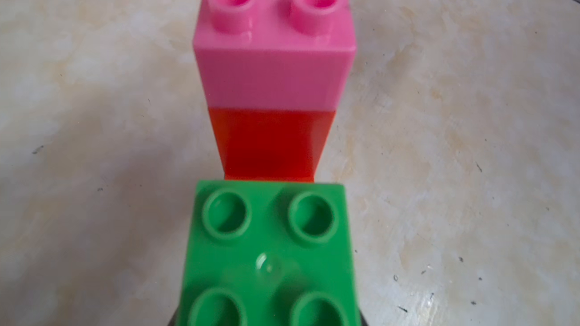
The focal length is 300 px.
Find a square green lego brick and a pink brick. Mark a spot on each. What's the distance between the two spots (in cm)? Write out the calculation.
Square green lego brick: pixel (267, 316), depth ≈ 5.3 cm
Pink brick: pixel (276, 46), depth ≈ 5.8 cm
Gap in the image plane ≈ 4.6 cm
Depth gap = 5.8 - 5.3 = 0.5 cm
Straight-line distance = sqrt(gap in the image plane^2 + depth gap^2) = sqrt(4.6^2 + 0.5^2) = 4.6 cm
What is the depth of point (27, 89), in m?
0.25
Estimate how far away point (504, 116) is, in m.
0.29
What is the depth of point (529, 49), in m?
0.35
